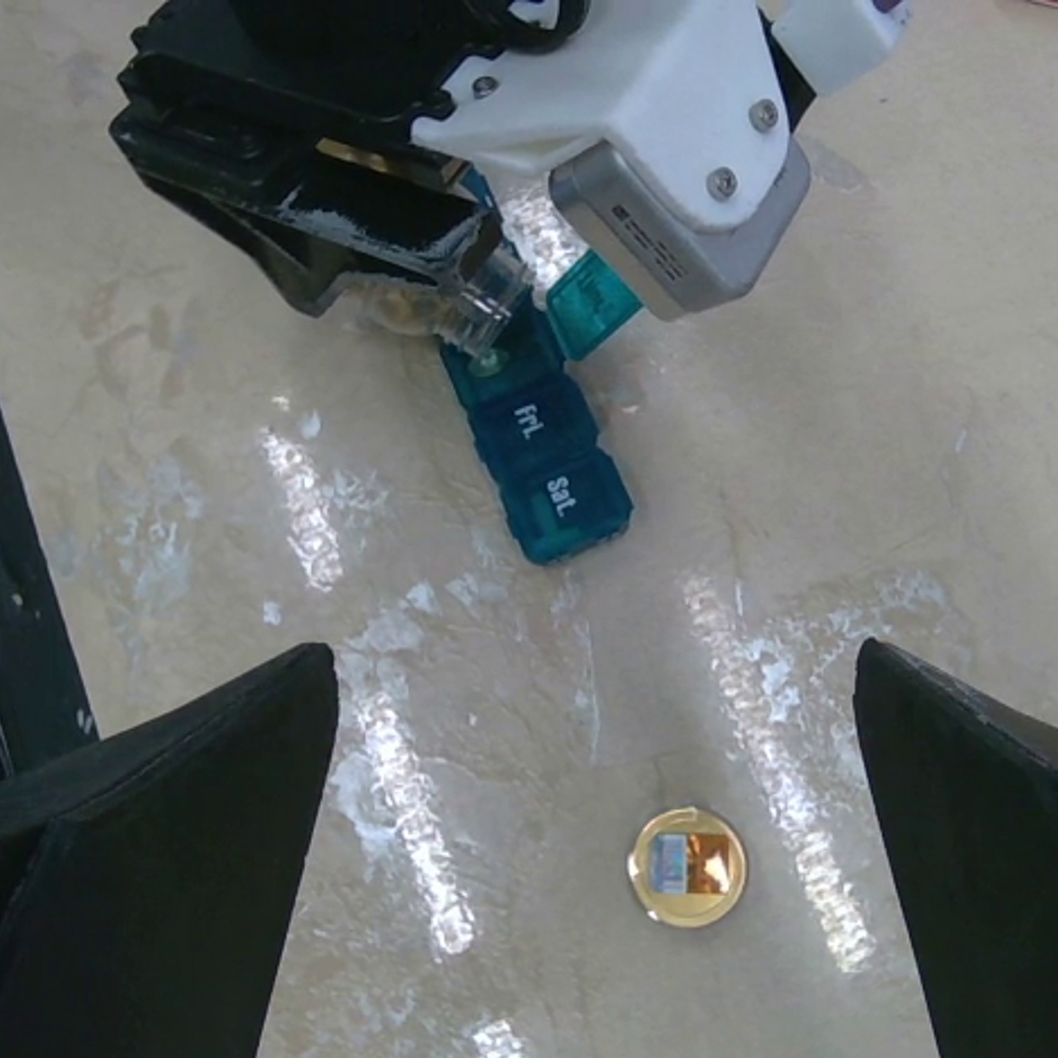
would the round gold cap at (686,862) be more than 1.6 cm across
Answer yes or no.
Yes.
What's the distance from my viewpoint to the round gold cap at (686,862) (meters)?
0.282 m.
